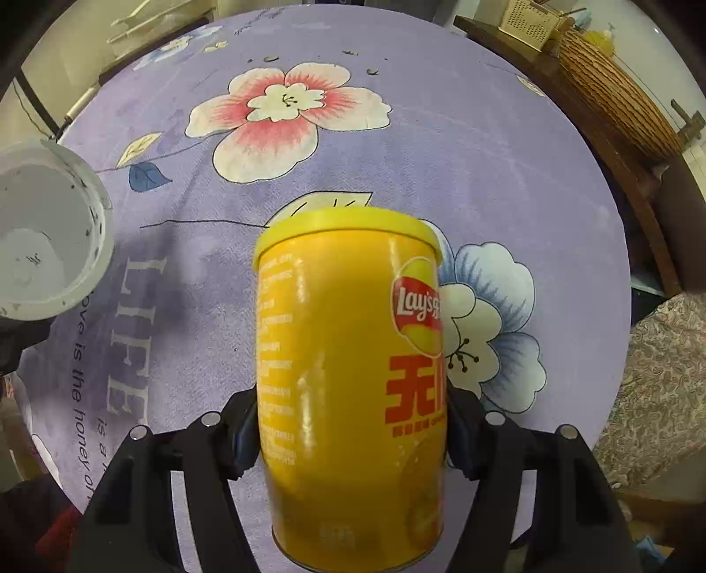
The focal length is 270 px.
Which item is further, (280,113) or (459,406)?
(280,113)

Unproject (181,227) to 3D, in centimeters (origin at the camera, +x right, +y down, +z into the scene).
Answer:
(-10.2, -4.1, 13.3)

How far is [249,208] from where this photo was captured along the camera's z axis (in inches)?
5.47

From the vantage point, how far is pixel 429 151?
16.1cm

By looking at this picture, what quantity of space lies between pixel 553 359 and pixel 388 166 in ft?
0.519

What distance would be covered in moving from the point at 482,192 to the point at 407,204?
0.189 feet

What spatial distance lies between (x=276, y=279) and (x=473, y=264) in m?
0.111

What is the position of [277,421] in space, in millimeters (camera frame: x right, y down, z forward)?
(-21, 34, 66)

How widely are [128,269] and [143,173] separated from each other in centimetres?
8.1

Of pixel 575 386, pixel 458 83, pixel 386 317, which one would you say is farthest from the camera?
pixel 458 83

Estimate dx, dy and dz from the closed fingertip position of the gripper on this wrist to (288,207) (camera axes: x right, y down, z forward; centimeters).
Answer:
(-3.7, -8.6, 1.1)

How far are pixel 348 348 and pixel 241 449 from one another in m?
0.046

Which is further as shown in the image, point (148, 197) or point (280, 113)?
point (280, 113)

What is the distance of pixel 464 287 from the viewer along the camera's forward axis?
0.137 meters

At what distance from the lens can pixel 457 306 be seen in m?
0.134

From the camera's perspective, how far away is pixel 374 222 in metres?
0.071

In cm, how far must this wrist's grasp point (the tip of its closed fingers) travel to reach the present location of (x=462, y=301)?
6.6

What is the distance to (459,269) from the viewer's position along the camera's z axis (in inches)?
5.48

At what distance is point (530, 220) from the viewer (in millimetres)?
154

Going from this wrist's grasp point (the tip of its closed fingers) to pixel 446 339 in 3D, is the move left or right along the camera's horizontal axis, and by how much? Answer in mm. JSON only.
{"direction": "right", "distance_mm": 45}

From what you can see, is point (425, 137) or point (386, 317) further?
point (425, 137)

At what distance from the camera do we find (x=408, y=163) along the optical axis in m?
0.156

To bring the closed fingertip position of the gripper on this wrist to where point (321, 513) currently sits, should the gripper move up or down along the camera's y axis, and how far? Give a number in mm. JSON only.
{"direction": "down", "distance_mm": 21}

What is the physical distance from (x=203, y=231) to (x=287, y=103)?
12.1 cm

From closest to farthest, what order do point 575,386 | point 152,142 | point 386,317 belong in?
point 386,317 < point 575,386 < point 152,142

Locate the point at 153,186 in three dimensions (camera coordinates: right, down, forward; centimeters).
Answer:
(-14.1, -7.7, 13.9)

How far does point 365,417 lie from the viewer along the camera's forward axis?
0.061 metres
